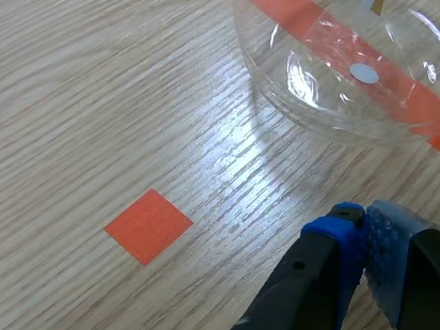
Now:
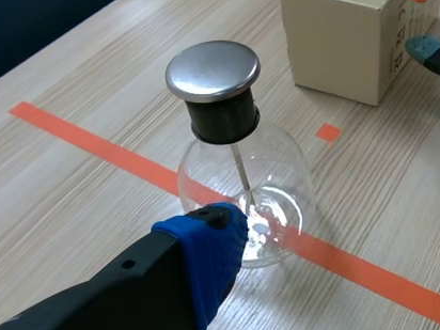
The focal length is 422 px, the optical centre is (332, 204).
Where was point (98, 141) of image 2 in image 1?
out of view
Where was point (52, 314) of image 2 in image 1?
on the gripper
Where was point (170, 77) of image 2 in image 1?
out of view
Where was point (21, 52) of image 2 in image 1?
out of view
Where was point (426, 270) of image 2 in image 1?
out of view
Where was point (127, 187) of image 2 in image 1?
out of view
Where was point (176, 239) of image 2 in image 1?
on the gripper
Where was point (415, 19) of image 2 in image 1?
out of view
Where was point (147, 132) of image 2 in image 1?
out of view
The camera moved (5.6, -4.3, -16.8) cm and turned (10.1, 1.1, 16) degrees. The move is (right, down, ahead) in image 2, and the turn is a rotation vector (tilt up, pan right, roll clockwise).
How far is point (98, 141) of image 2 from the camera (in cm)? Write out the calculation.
Same point in image 1: out of view, so can't triangulate
Estimated depth: about 40.7 cm
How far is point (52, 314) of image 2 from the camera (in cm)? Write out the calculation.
Same point in image 1: it moves with the camera, so can't triangulate
Estimated depth: about 6.8 cm
